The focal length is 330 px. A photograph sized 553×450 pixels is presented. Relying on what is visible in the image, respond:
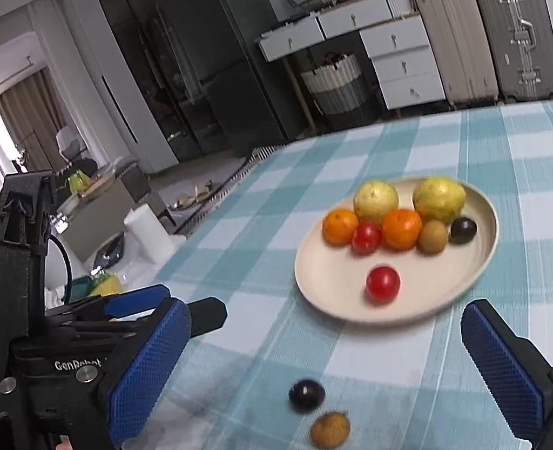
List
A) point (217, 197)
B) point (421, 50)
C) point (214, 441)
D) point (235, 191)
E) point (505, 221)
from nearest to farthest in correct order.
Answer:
1. point (214, 441)
2. point (505, 221)
3. point (235, 191)
4. point (421, 50)
5. point (217, 197)

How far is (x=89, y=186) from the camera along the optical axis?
1310 mm

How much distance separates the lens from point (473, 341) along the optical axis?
94mm

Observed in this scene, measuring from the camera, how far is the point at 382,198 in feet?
1.05

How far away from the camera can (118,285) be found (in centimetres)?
66.4

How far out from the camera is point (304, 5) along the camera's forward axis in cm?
186.0

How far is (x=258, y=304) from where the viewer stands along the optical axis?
343mm

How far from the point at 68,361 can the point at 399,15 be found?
1788 millimetres

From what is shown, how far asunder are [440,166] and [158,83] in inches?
105.87

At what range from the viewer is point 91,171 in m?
1.94

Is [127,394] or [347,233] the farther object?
[347,233]

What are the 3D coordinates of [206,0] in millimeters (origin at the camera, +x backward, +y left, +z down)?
(-1717, 501, -1394)

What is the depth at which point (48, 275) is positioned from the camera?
673 millimetres

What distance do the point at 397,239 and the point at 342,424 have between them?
0.17 m

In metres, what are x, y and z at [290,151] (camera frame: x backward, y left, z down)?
(-0.692, -0.028, -0.156)

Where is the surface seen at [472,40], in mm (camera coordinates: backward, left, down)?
(-1195, -903, -885)

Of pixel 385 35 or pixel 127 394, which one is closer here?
pixel 127 394

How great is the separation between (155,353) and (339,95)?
1.88 m

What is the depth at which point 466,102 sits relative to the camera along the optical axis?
142.2 centimetres

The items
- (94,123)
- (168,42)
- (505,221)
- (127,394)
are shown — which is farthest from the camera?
(94,123)

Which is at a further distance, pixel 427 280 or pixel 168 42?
pixel 168 42

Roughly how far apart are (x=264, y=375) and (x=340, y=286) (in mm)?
108

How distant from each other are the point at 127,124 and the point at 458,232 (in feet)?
11.18
